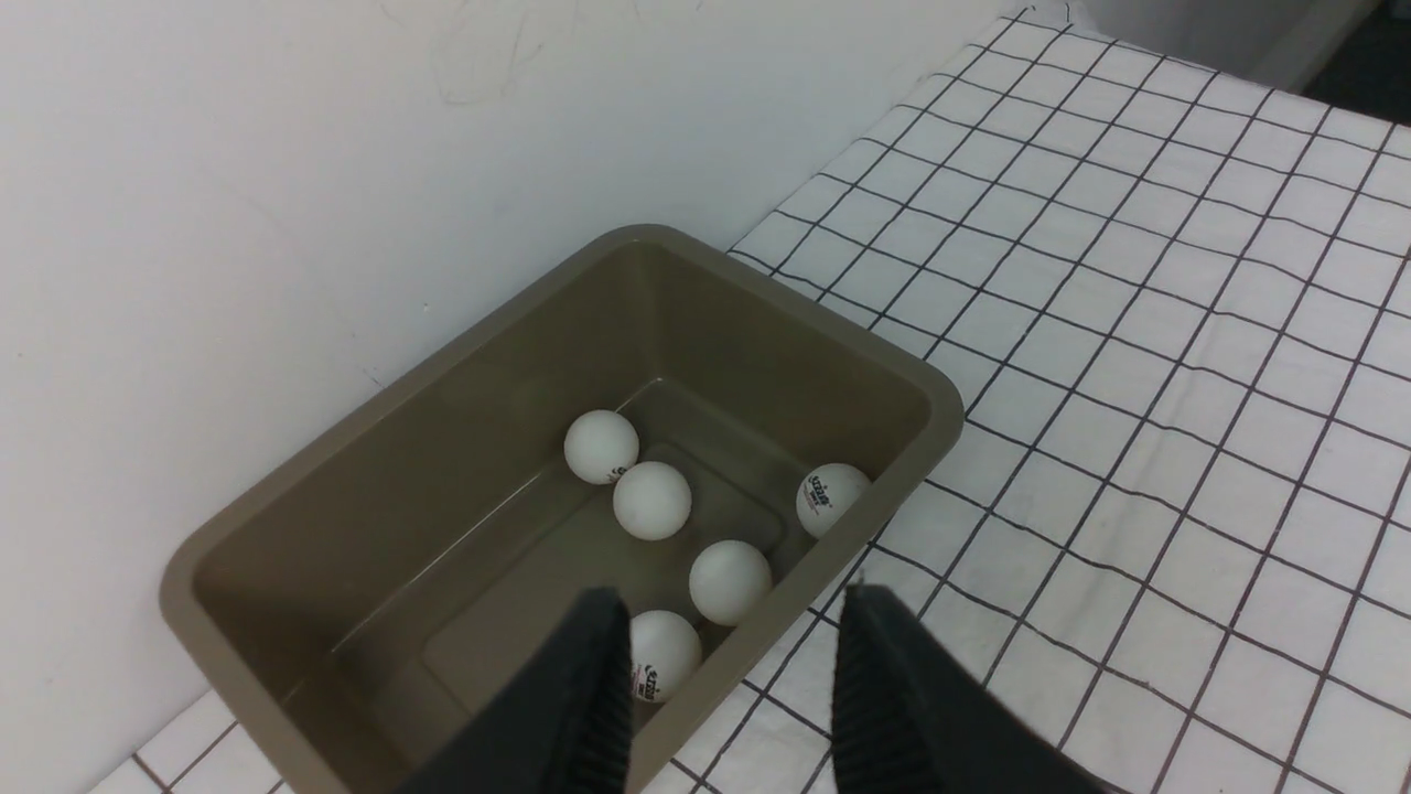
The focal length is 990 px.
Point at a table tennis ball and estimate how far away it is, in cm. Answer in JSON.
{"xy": [732, 580], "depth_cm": 46.1}
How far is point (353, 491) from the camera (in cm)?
47.1
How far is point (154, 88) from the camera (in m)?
0.35
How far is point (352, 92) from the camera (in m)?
0.40
